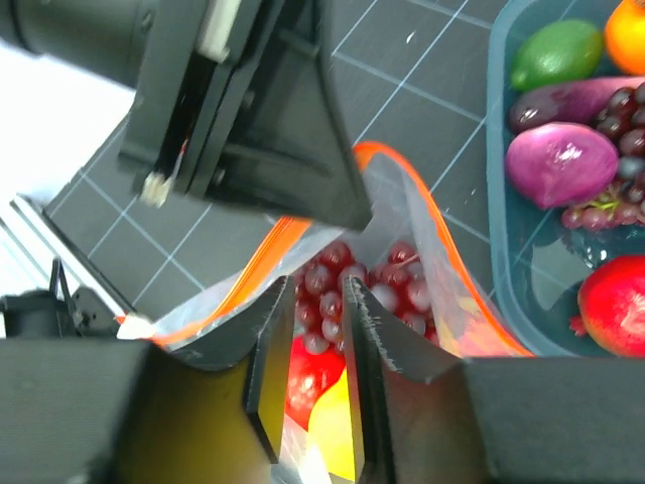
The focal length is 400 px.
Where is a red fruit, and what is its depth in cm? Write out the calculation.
Pixel: (612, 292)
Endpoints: (608, 262), (608, 350)
Size in the image = 350 - 262 = 88 px
True size ≈ 6.5 cm
Distance = focal length × true size / size in the image = 400 × 6.5 / 88 = 29.5 cm
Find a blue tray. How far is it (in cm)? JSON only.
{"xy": [542, 259], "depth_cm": 35.9}
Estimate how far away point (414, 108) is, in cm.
44.0
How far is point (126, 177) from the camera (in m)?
0.53
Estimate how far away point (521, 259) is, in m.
0.36
